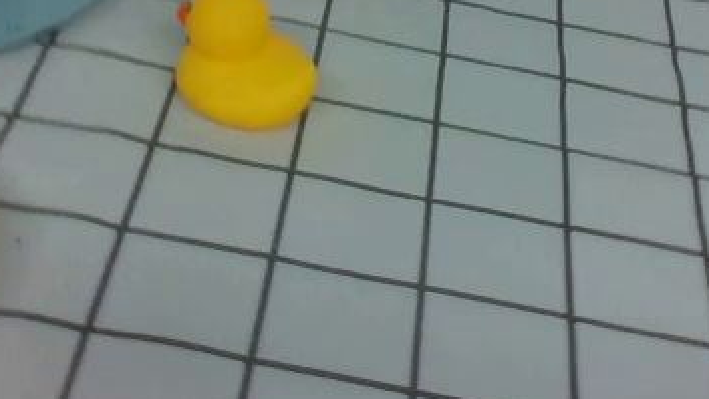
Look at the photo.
need width of the duck
(1) 1.9 centimetres
(2) 5.4 centimetres
(3) 9.1 centimetres
(4) 3.2 centimetres
(2) 5.4 centimetres

